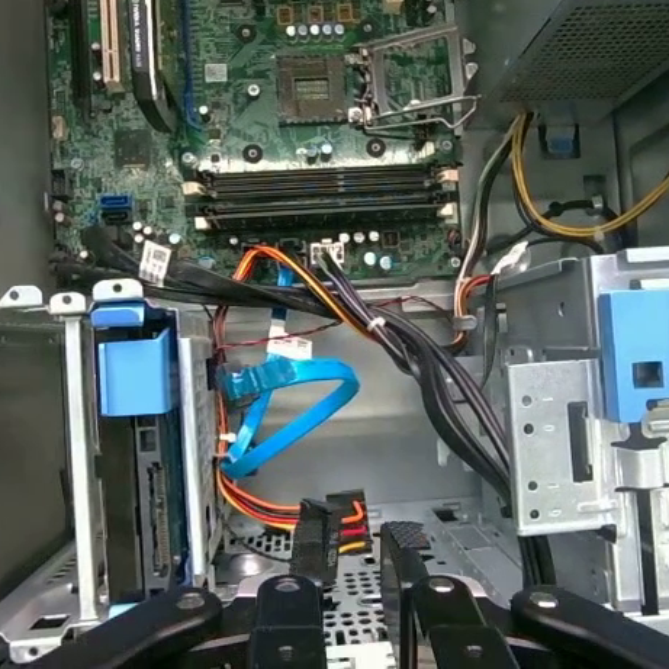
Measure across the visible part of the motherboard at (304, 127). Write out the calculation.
True span ~ 24.0 cm
Edges: (51, 127), (460, 127)
Span in the image = 460 - 51 = 409 px
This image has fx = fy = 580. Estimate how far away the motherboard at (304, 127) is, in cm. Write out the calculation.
Depth = focal length * true span / span in the image = 580 * 24.0 / 409 = 34.0 cm
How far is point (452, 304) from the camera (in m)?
0.355
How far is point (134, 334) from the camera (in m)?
0.207
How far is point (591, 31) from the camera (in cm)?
25.2
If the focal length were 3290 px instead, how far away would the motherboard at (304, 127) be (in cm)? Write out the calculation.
Depth = focal length * true span / span in the image = 3290 * 24.0 / 409 = 193.1 cm
